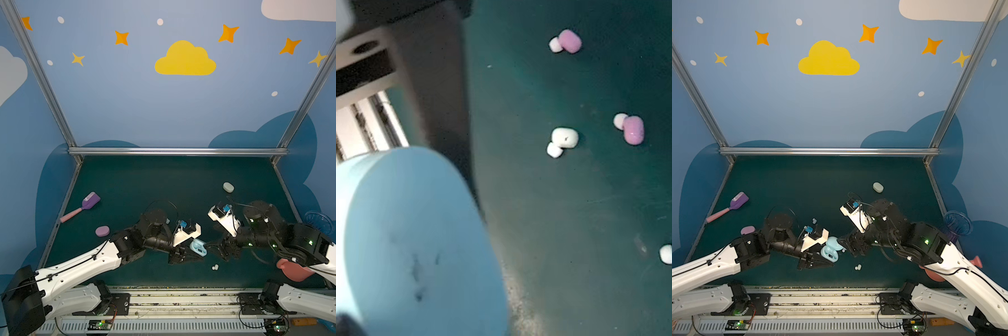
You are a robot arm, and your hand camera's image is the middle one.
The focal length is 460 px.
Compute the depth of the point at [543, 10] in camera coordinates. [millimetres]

417 mm

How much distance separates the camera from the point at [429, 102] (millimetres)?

121 mm

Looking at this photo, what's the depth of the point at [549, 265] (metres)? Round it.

0.38 m

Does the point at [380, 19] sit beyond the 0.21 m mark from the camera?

no

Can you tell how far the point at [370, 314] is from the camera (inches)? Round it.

4 in

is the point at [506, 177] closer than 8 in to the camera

no

